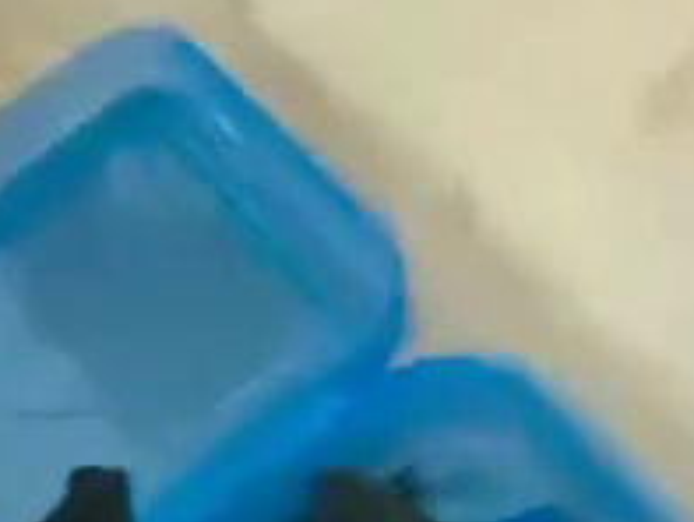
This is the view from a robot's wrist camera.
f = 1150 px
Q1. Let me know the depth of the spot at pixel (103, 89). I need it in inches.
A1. 13.2 inches

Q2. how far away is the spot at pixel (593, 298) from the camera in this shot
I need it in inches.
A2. 11.2 inches

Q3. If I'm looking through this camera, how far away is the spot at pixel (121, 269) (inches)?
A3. 12.3 inches

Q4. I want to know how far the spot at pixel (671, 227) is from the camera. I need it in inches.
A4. 11.4 inches

